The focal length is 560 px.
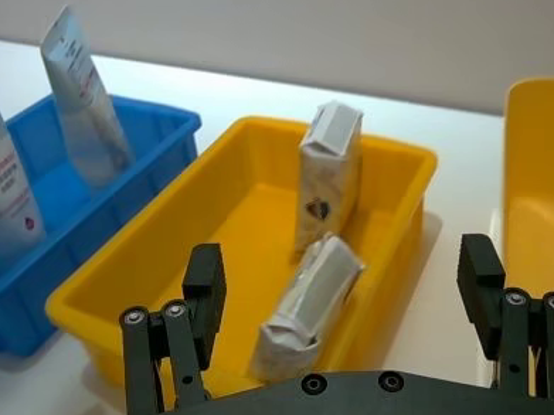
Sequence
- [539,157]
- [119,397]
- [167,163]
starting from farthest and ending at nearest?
[167,163] → [539,157] → [119,397]

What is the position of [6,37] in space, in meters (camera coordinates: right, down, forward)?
(-0.411, -0.260, 0.861)

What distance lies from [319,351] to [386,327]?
13.2 centimetres

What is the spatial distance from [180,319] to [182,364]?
1.4 centimetres

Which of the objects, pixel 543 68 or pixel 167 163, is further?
pixel 543 68

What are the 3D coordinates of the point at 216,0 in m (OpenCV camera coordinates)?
(-0.073, -0.247, 0.657)

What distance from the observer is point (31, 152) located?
54.7 centimetres

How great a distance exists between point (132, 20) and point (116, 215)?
0.39 meters

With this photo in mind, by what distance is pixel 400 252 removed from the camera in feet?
1.31

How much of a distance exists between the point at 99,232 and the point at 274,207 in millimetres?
147

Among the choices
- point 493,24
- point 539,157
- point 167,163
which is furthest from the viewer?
point 493,24

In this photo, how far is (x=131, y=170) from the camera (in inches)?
17.66

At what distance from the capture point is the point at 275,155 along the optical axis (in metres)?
0.49

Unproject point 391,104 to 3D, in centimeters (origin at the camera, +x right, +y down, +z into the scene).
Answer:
(12.9, -11.7, 61.4)

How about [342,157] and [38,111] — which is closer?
[342,157]

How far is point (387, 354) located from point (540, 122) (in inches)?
8.60

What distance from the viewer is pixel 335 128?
0.39 m

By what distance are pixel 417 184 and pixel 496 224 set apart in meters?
0.11

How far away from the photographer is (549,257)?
0.42 metres

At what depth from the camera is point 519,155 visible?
441 mm

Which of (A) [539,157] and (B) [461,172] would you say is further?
(B) [461,172]

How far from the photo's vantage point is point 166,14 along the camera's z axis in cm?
70.5

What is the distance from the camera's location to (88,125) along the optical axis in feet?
1.49
